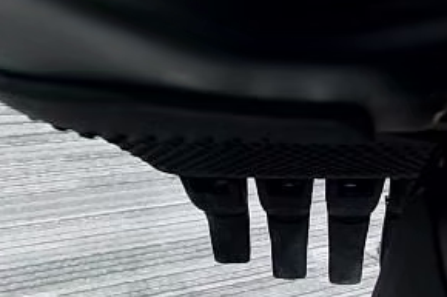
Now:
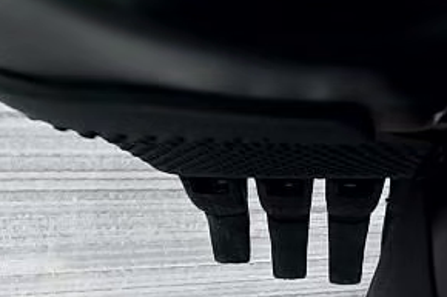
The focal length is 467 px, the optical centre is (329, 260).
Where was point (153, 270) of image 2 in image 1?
[7, 230]
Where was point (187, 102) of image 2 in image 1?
on the gripper
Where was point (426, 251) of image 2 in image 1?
on the gripper
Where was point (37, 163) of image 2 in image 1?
out of view
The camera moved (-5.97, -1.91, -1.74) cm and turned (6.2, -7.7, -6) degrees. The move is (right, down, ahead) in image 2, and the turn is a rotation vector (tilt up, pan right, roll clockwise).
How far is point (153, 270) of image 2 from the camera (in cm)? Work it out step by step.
Match in image 1: (7, 230)
Lens distortion: small
Corrected for the turn = (7, 230) rotated by (-6.2, 7.7, 6) degrees = (95, 253)
Shift in x = 95 - 153 = -58 px
Pixels from centre = 95 - 329 = -234 px
Depth = (focal length * move right - pixels from centre * move ahead) / shift = (467 * (-5.97) - (-234) * (-1.74)) / (-58) = (-2787.99 - 407.16) / (-58) = -3195.15 / (-58) = 55.1 cm
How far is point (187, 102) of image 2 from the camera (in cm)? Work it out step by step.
Match in image 1: it moves with the camera, so can't triangulate
Depth ~ 5.4 cm
